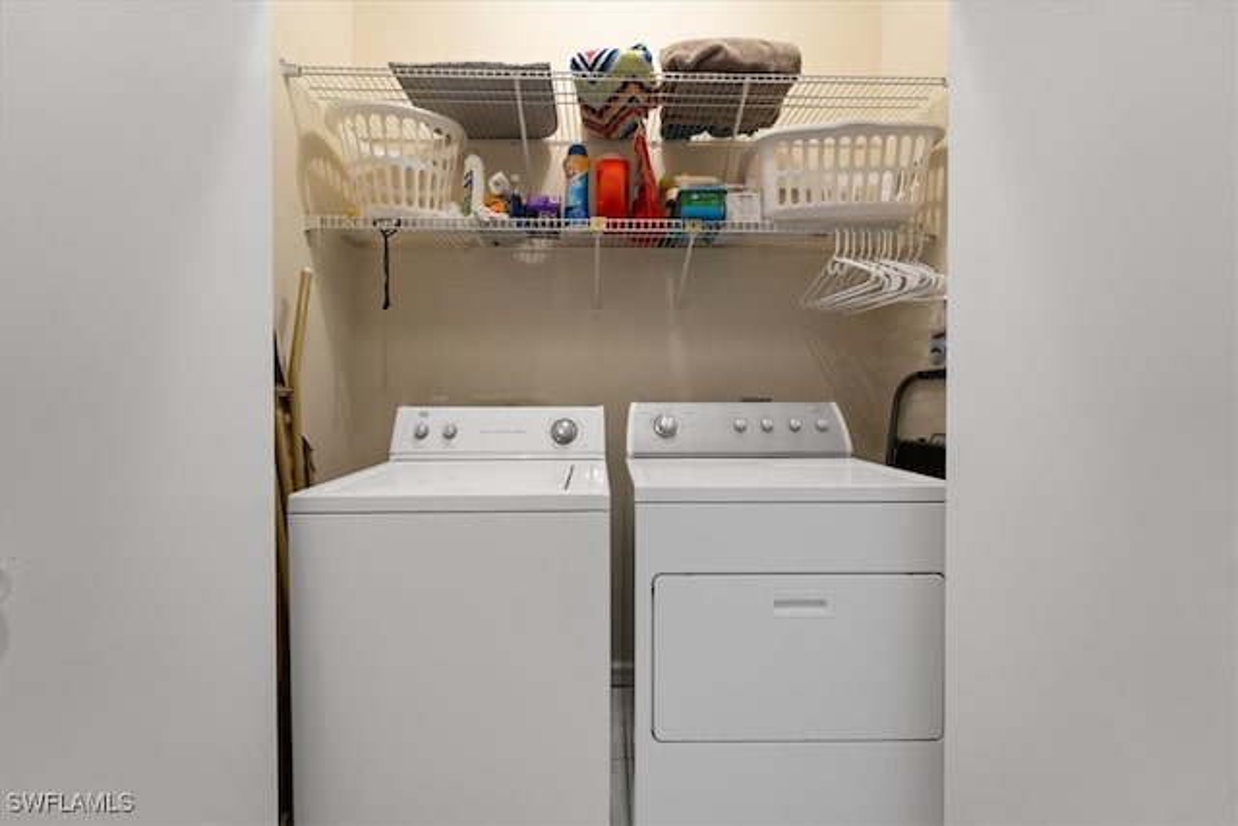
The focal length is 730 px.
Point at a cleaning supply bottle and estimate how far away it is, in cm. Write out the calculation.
Pixel: (575, 182)
Opposite edges: (575, 219), (577, 144)
Span in the image = √((577 - 575)² + (219 - 144)²) = 75 px
Actual span ≈ 22.5 cm
Depth = focal length · actual span / span in the image = 730 · 22.5 / 75 = 219.0 cm
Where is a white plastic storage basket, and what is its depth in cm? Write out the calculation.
Pixel: (842, 171)
Opposite edges: (741, 177), (927, 165)
Span in the image = √((927 - 741)² + (177 - 165)²) = 186 px
Actual span ≈ 51.7 cm
Depth = focal length · actual span / span in the image = 730 · 51.7 / 186 = 202.9 cm
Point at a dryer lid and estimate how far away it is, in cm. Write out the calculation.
Pixel: (778, 482)
Opposite edges: (631, 474), (944, 486)
Span in the image = √((944 - 631)² + (486 - 474)²) = 313 px
Actual span ≈ 71.7 cm
Depth = focal length · actual span / span in the image = 730 · 71.7 / 313 = 167.2 cm
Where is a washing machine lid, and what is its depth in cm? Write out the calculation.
Pixel: (463, 486)
Opposite edges: (289, 501), (606, 482)
Span in the image = √((606 - 289)² + (501 - 482)²) = 318 px
Actual span ≈ 72.1 cm
Depth = focal length · actual span / span in the image = 730 · 72.1 / 318 = 165.5 cm
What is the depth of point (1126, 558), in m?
1.107
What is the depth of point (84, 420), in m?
1.373
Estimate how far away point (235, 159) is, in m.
1.429
